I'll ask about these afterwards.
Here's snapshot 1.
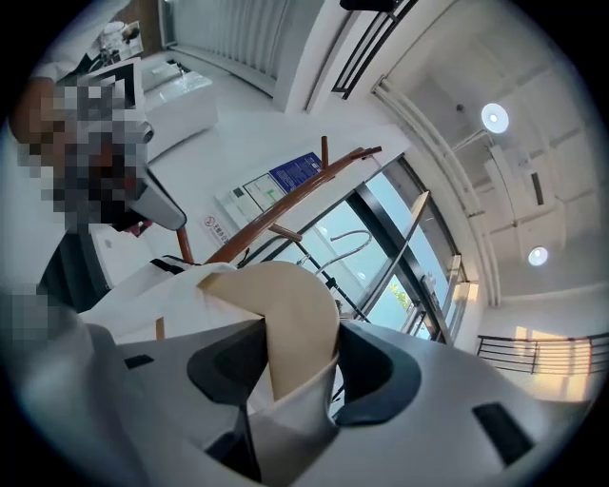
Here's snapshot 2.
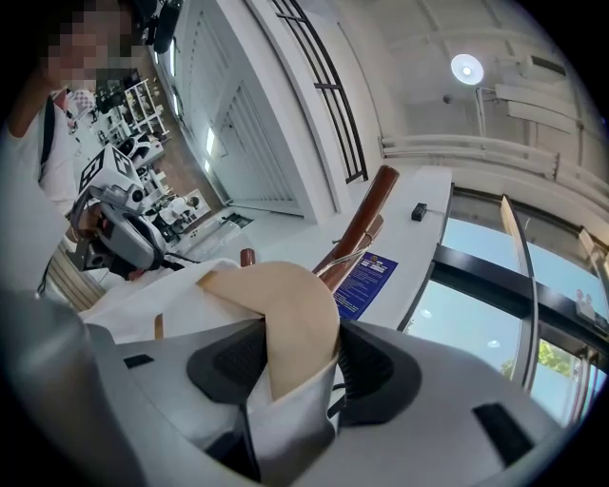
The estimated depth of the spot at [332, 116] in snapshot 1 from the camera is 1.4 meters.
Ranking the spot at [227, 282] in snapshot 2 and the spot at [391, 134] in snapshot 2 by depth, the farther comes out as the spot at [391, 134] in snapshot 2.
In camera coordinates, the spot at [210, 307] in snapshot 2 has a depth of 0.1 meters.
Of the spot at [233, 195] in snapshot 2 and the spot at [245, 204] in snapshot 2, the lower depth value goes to the spot at [245, 204] in snapshot 2.
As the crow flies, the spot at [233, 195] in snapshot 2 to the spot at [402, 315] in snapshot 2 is 5.5 meters.
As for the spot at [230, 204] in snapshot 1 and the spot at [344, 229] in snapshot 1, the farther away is the spot at [344, 229] in snapshot 1.
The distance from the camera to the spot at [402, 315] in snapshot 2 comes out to 0.6 meters.
